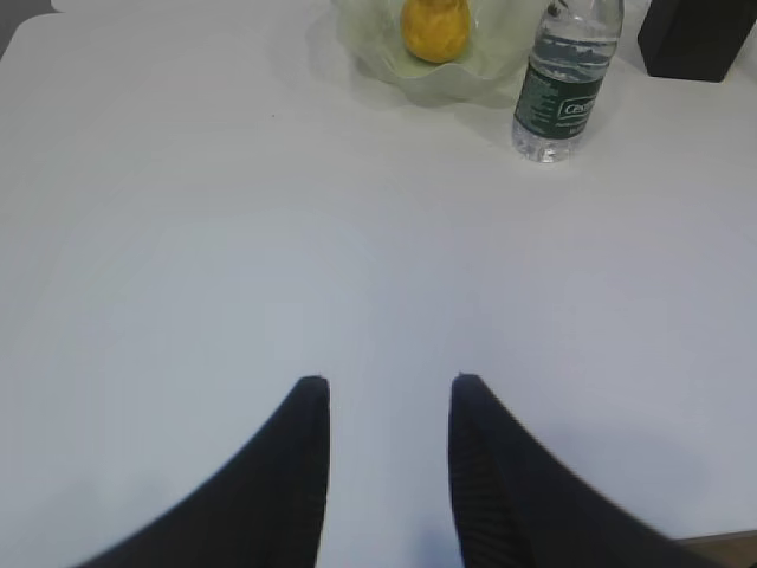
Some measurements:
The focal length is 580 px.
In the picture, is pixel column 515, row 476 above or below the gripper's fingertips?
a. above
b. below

b

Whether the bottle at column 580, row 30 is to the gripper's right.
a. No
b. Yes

b

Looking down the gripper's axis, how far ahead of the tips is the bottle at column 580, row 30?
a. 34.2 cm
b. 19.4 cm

a

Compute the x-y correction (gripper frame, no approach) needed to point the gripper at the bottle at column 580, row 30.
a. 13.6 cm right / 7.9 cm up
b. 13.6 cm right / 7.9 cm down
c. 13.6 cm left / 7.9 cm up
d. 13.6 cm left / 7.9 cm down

a

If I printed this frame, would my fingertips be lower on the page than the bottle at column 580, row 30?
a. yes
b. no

a

